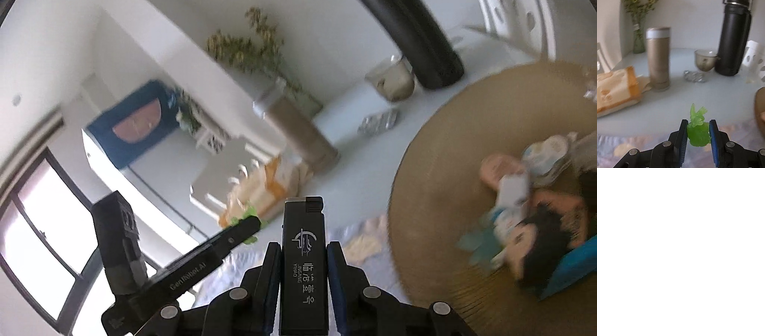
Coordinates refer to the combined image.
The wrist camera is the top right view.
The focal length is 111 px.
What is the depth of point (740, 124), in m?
0.272
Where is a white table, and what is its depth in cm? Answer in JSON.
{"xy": [681, 91], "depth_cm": 36.4}
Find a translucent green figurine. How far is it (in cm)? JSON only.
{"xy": [698, 130], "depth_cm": 10.8}
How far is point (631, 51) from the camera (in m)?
0.666
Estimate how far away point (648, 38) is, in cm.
25.8
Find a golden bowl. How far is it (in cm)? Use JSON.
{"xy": [764, 100], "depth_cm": 29.8}
